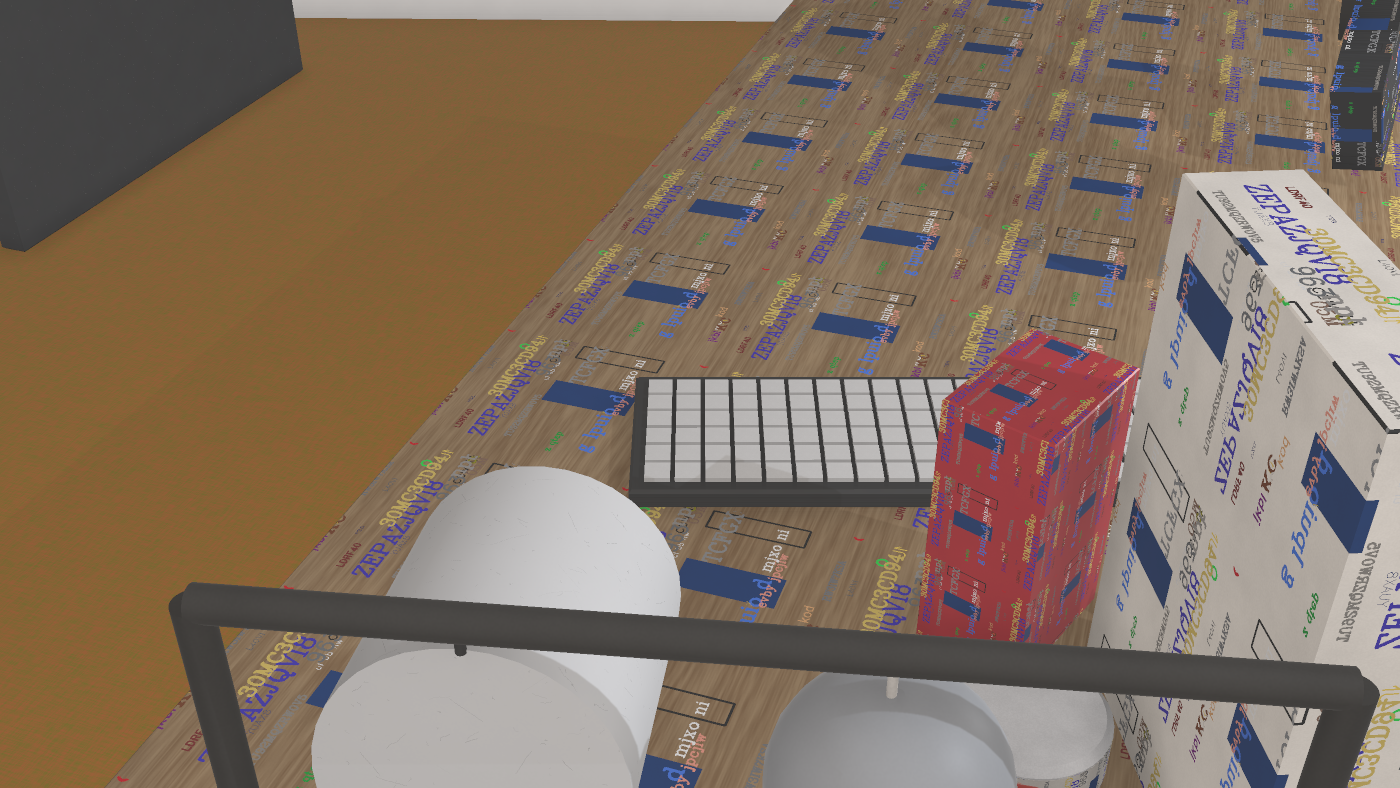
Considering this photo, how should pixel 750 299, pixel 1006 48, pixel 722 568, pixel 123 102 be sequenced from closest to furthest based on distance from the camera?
pixel 722 568, pixel 750 299, pixel 1006 48, pixel 123 102

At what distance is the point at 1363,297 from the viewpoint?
21.67 inches

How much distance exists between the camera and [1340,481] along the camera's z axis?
1.679ft

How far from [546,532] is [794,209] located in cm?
85.2

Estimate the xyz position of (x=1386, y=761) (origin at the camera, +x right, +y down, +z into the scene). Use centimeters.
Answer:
(26.9, 14.4, 57.1)

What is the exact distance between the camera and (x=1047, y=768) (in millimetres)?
688

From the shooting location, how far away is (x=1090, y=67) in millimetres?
1515

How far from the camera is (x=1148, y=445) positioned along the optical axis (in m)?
0.695

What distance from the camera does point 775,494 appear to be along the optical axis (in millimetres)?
899

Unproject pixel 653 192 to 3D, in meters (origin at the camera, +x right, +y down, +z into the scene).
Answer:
(-0.041, -0.176, 1.273)

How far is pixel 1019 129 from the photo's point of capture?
1.385 meters

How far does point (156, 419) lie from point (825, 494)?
4.893 feet

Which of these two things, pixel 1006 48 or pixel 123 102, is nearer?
pixel 1006 48

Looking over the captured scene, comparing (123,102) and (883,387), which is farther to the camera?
(123,102)

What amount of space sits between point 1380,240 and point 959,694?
983 mm

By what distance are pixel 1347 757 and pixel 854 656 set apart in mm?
122

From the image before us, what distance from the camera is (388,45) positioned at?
3362 millimetres
